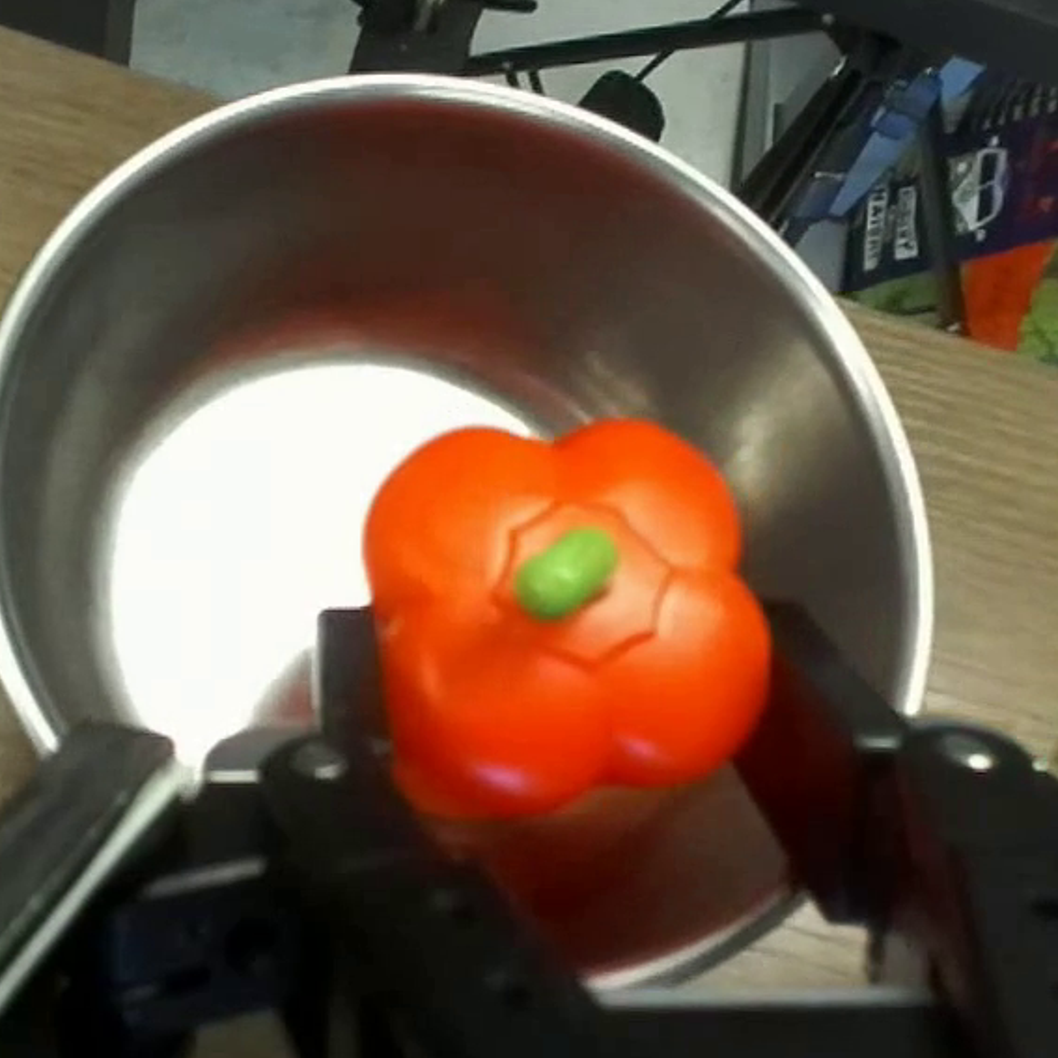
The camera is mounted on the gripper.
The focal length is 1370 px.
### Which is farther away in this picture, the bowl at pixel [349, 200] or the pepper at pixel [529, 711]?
bowl

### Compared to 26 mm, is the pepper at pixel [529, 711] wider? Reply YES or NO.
YES.

